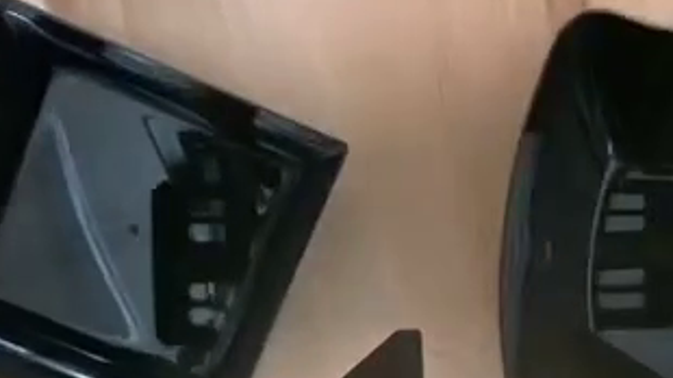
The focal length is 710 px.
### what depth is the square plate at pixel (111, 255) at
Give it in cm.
around 13.2 centimeters

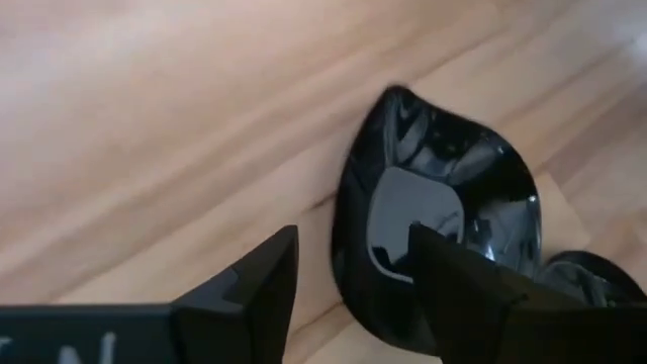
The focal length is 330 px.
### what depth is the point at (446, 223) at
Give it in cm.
around 12.4 centimeters

